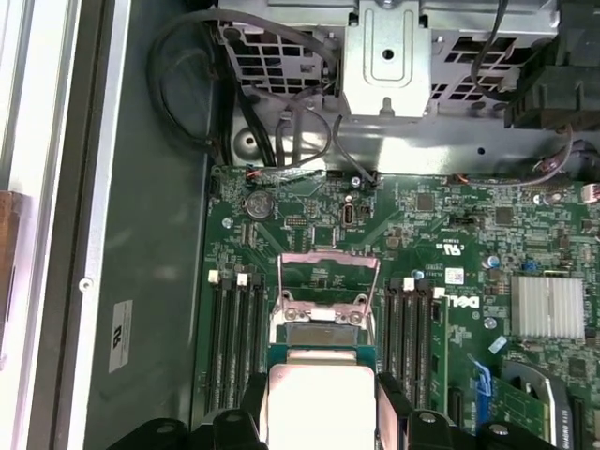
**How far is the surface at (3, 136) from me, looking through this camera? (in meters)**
0.315 m

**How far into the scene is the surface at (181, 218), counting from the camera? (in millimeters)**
237 mm

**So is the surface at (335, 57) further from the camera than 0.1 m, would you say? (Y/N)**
Y

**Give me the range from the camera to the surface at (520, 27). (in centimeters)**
20.5 cm

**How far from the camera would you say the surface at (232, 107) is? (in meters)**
0.307 m

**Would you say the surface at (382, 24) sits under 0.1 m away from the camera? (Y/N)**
N

